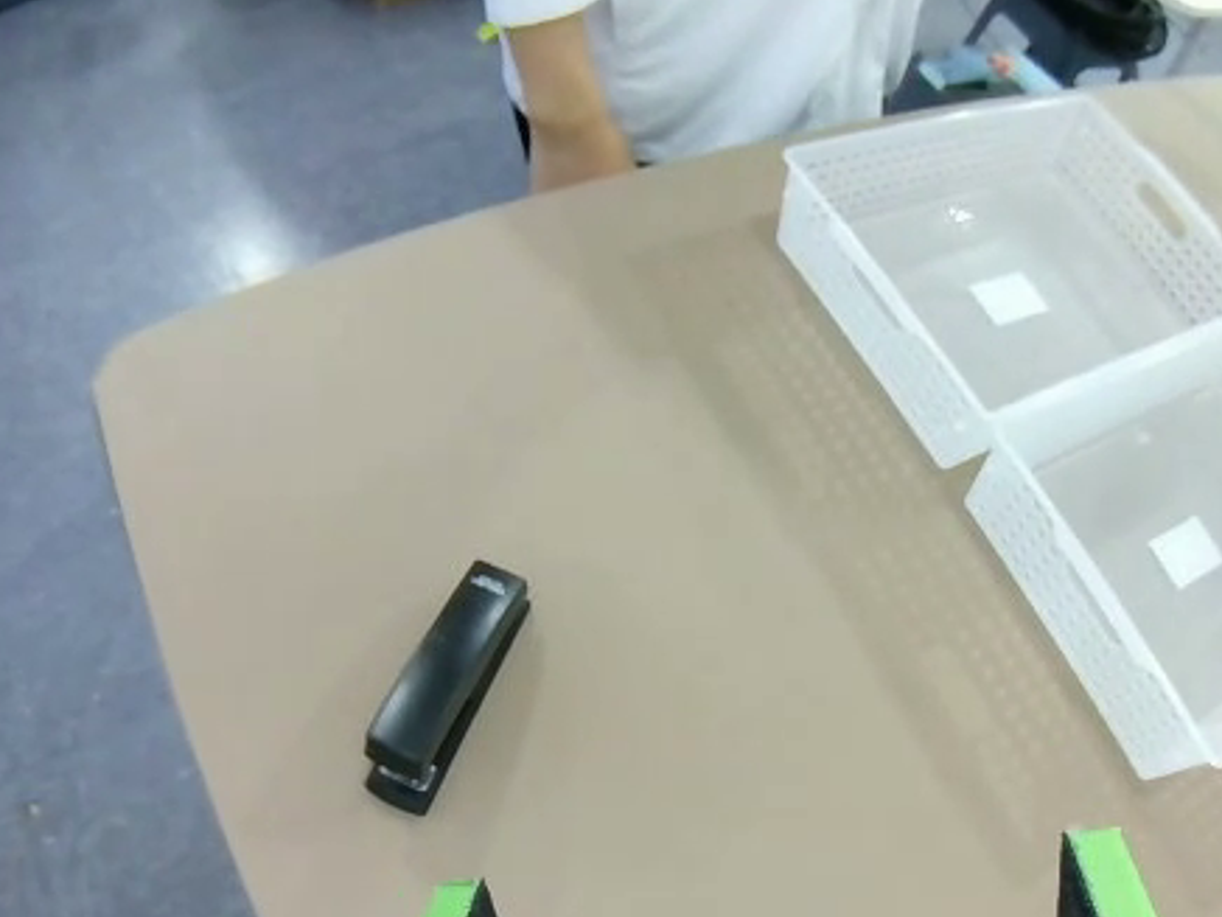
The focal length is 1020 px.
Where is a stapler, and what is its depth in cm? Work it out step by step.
Location: (449, 685)
Endpoints: (382, 800), (499, 570)
Size in pixels = sqrt((499 - 382)**2 + (800 - 570)**2) = 258 px
Physical size ~ 12.0 cm
Distance from the camera = focal length * physical size / size in pixels = 1020 * 12.0 / 258 = 47.4 cm
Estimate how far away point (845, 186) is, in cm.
61.6
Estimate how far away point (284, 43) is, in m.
1.947
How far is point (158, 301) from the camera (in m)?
1.625
